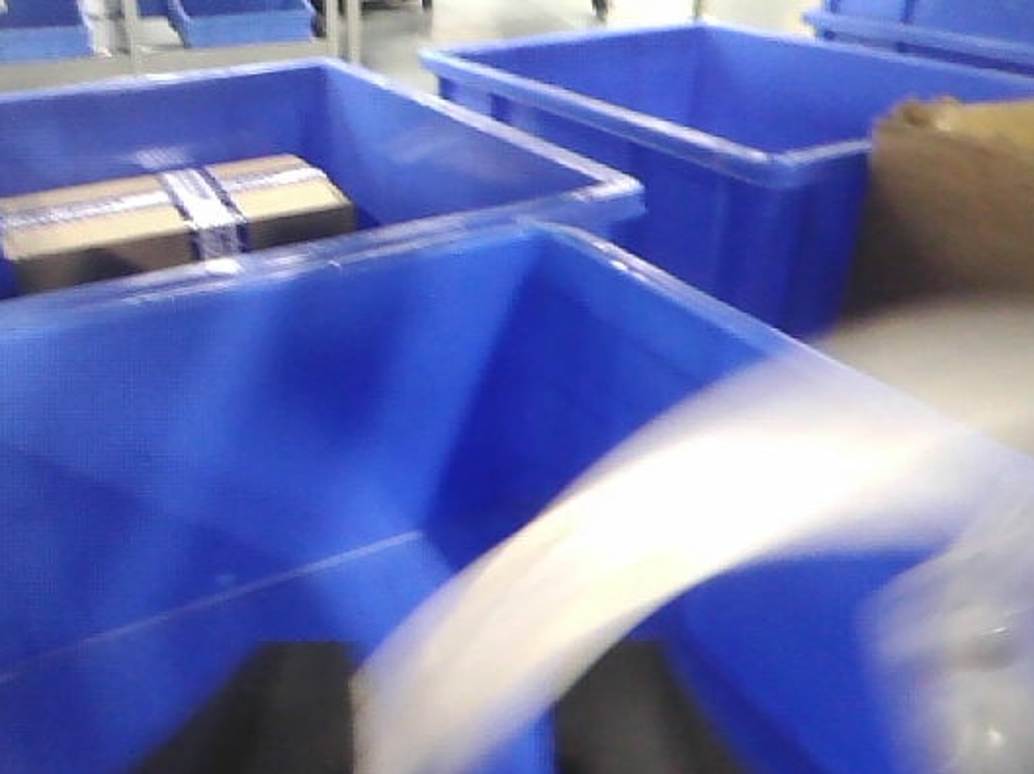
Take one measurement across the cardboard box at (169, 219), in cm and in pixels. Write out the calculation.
Actual size ≈ 26.6 cm
Edge pixels: (1, 248), (338, 191)
Size in pixels = √((338 - 1)² + (248 - 191)²) = 342 px
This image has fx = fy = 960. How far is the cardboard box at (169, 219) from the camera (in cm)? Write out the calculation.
Depth = focal length · actual size / size in pixels = 960 · 26.6 / 342 = 74.7 cm
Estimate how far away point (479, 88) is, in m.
0.864
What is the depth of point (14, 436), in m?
0.408
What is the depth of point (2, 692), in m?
0.436
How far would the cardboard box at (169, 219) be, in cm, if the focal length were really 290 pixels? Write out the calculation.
Depth = focal length · actual size / size in pixels = 290 · 26.6 / 342 = 22.6 cm
